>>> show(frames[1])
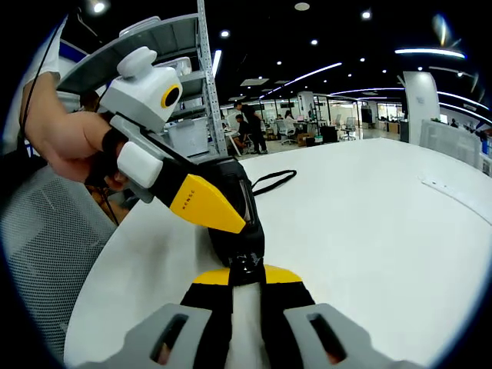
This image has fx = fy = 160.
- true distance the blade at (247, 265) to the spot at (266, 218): 3.4 inches
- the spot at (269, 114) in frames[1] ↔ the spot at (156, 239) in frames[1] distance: 235.0 inches
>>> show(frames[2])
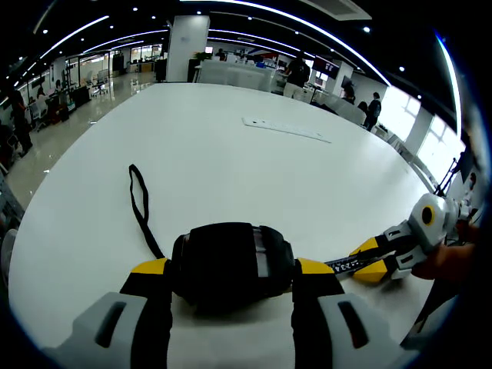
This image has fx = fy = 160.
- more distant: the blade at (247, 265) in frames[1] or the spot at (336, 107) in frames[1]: The spot at (336, 107) in frames[1]
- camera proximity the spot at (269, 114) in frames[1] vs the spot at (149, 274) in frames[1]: The spot at (149, 274) in frames[1]
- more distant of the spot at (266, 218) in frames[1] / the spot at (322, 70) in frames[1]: The spot at (322, 70) in frames[1]
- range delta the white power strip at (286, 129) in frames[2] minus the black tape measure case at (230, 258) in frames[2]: 14.0 inches
